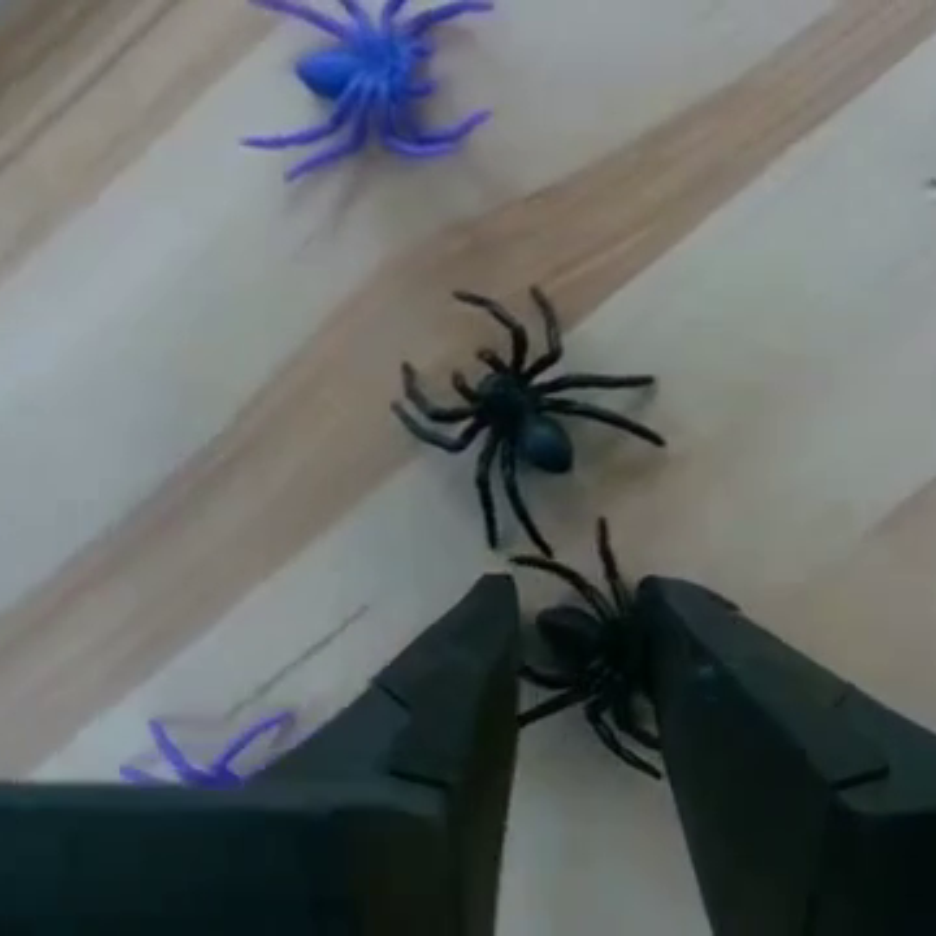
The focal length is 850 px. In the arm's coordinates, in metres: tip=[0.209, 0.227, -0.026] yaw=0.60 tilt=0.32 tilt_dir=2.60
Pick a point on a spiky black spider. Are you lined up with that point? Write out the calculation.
Spiky black spider: pixel (594, 659)
Spot straight below the gripper: (598, 622)
Error right in the image ≈ 0.001 m
Error up in the image ≈ -0.001 m
Image right, in the arm's axes = (cos(yaw), sin(yaw)) = (cos(0.60), sin(0.60)) = (0.825, 0.565)
Image up, in the arm's axes = (-sin(yaw), cos(yaw)) = (-0.565, 0.825)
Move = error right × image right + error up × image up = 0.001 × (0.825, 0.565) + (-0.001) × (-0.565, 0.825) = (0.001, 0.000) m
Goal = tip + move = (0.209, 0.227) + (0.001, 0.000) = (0.210, 0.227) m
Length of the move = √(0.001² + 0.000²) = 0.001 m
Lined up (within 0.02 m)? 0.001 < 0.02, so yes
